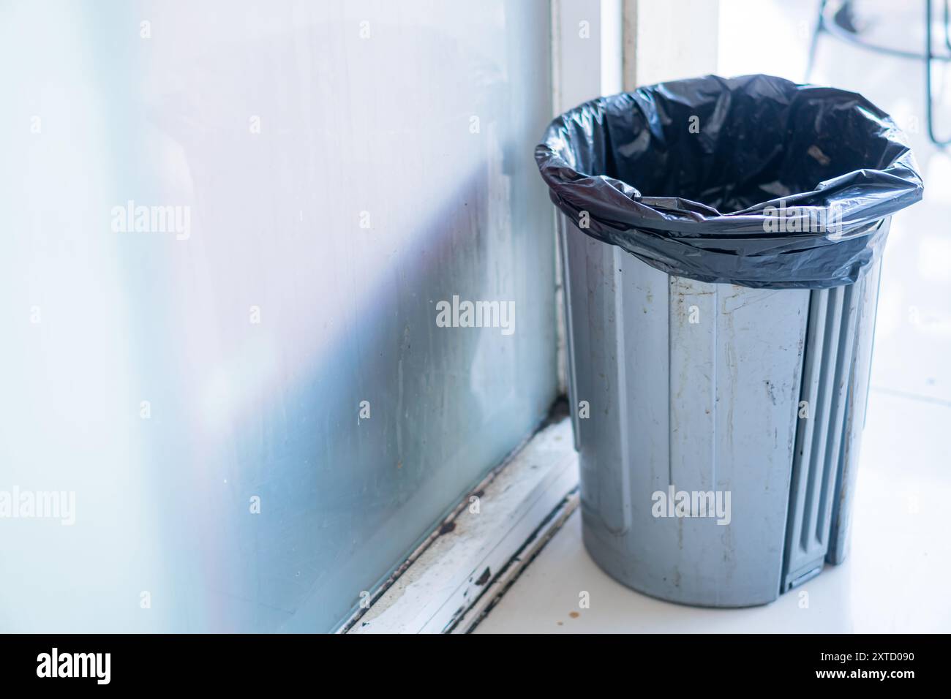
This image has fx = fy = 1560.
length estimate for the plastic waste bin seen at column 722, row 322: 39 centimeters
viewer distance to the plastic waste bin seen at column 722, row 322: 109 centimeters
